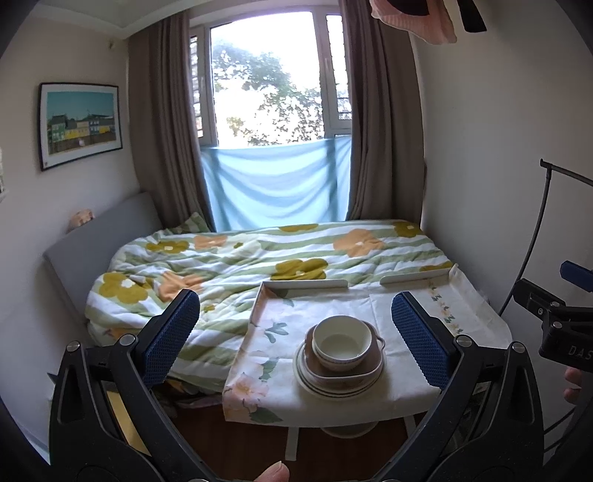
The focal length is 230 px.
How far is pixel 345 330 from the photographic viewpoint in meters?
0.435

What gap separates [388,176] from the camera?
1499 millimetres

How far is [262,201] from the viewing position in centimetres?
176.3

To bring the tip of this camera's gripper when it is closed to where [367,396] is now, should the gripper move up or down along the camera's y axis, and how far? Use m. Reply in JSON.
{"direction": "down", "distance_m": 0.291}

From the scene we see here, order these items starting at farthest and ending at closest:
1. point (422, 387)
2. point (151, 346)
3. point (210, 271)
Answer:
point (210, 271), point (422, 387), point (151, 346)

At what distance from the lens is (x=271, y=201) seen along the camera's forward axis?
1763 mm

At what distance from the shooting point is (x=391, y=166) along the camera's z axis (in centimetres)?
148.6

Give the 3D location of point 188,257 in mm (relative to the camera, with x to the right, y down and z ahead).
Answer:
(-606, 165, 1170)

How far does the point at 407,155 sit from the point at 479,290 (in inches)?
39.37

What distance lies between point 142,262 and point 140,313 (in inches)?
16.09

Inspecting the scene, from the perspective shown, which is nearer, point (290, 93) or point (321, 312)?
point (321, 312)

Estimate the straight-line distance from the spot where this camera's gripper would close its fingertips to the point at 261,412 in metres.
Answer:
0.395

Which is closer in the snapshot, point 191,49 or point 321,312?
point 321,312

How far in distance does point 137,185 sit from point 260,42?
58.40 inches

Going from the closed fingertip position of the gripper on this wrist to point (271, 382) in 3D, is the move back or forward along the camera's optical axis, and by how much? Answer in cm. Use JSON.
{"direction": "forward", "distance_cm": 26.5}

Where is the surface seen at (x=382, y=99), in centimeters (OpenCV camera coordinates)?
(57.3, -86.7, 129.9)

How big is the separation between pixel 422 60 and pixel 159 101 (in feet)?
6.107

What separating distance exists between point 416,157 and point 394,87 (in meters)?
0.520

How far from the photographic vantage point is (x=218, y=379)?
2.100 ft

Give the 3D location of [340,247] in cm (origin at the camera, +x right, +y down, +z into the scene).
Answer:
(23.7, 10.9, 126.1)

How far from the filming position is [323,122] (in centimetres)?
157.4

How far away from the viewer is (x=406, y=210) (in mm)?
1557

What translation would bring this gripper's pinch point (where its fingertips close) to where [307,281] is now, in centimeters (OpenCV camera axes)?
(2.9, 12.8, 54.6)

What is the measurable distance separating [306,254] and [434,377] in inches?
45.42

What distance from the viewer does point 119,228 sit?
1124 mm

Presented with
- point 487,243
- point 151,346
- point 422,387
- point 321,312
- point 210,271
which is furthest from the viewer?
point 210,271

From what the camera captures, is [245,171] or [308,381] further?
[245,171]
